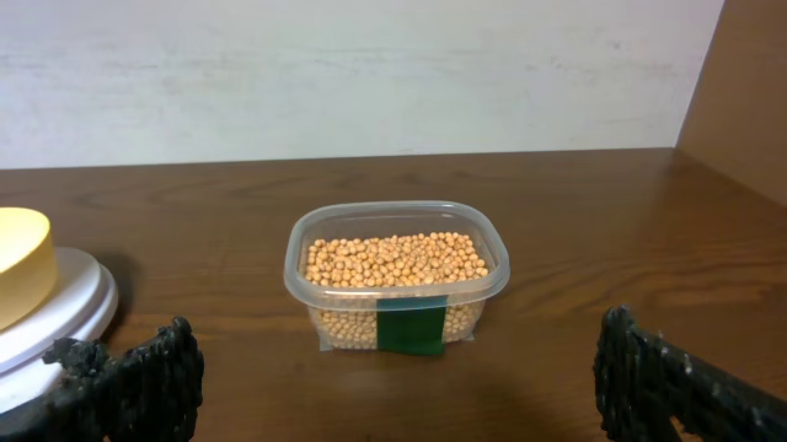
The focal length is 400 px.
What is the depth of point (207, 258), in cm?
40.2
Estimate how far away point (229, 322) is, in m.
0.33
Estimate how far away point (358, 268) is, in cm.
29.5
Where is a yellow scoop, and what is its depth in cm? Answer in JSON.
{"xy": [28, 268], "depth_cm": 26.6}
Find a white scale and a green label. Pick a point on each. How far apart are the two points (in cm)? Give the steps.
White scale: pixel (71, 314), depth: about 28.3 cm
Green label: pixel (408, 327), depth: about 27.8 cm
Gap across the image: about 24.1 cm
Depth gap = 28.3 - 27.8 = 0.5 cm
Straight-line distance = sqrt(gap across the image^2 + depth gap^2) = sqrt(24.1^2 + 0.5^2) = 24.1 cm
